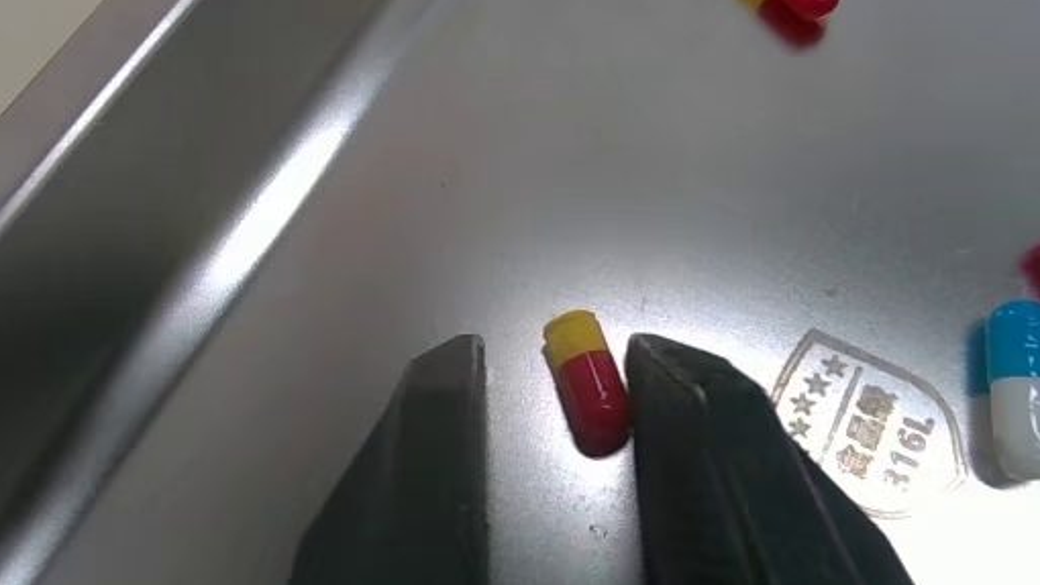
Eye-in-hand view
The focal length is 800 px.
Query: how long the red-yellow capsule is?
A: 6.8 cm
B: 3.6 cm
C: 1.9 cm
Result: C: 1.9 cm
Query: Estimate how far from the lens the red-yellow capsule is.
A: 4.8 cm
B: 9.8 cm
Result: B: 9.8 cm
